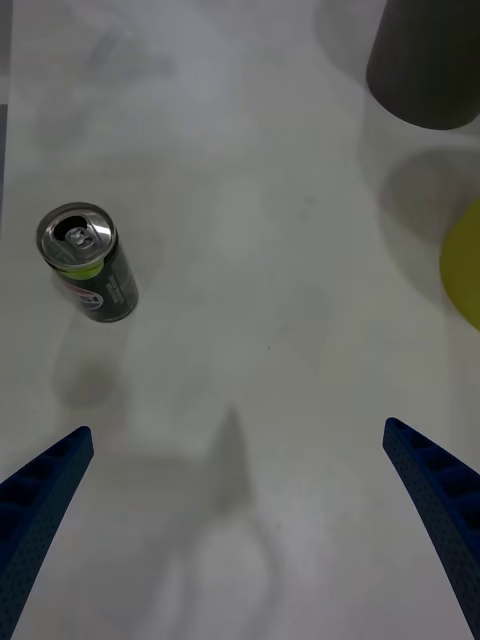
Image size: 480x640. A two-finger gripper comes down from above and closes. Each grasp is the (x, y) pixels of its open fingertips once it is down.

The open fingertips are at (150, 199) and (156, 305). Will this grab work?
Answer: No

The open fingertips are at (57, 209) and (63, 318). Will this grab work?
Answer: Yes

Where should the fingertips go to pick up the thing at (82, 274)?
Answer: [[37, 277], [133, 239]]

